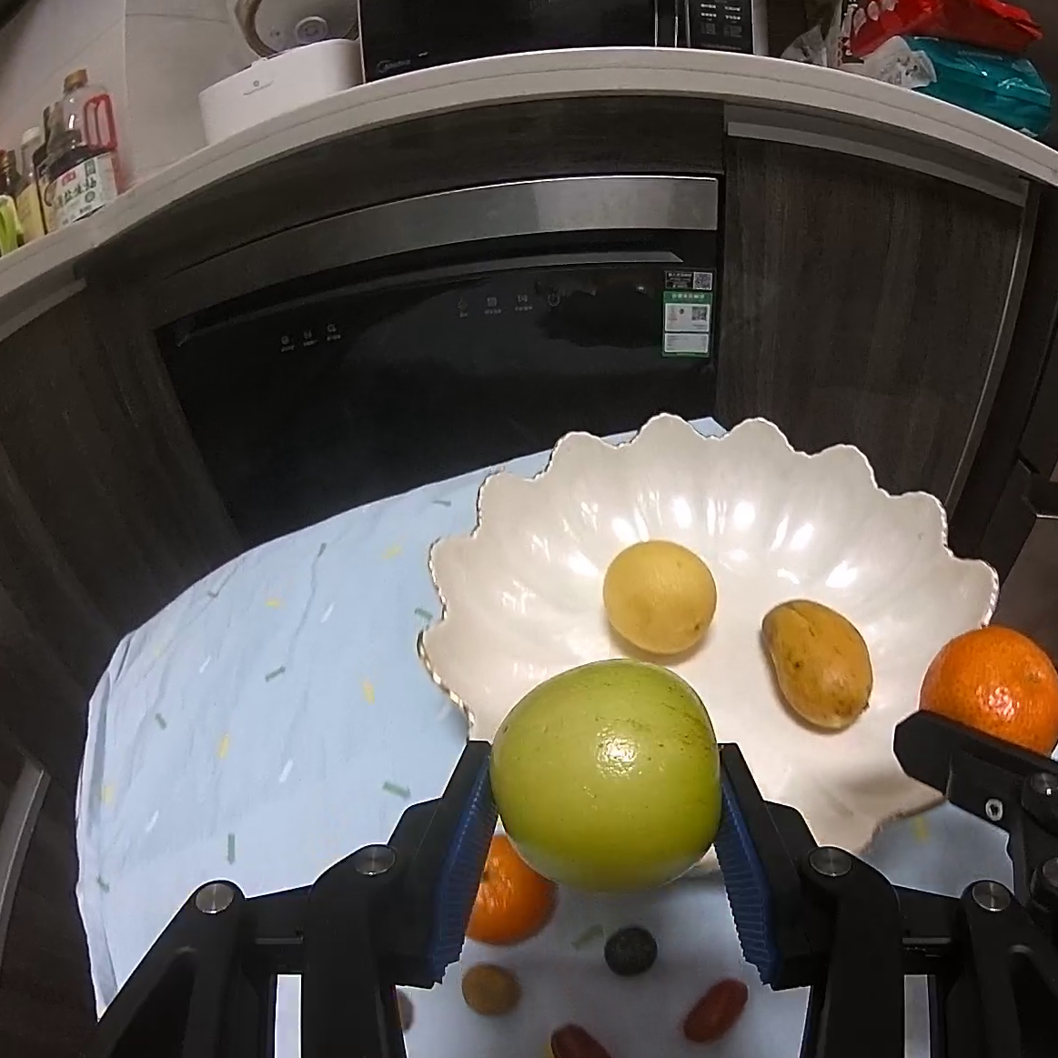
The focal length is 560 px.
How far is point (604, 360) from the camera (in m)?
0.48
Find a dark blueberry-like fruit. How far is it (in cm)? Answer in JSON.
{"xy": [630, 950], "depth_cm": 19.0}
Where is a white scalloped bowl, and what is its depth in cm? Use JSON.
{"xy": [781, 523], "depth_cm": 34.0}
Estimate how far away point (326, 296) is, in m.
0.42
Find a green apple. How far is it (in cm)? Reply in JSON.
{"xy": [605, 765], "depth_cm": 9.1}
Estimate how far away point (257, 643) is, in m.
0.31
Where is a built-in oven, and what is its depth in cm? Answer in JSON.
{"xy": [382, 350], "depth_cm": 46.4}
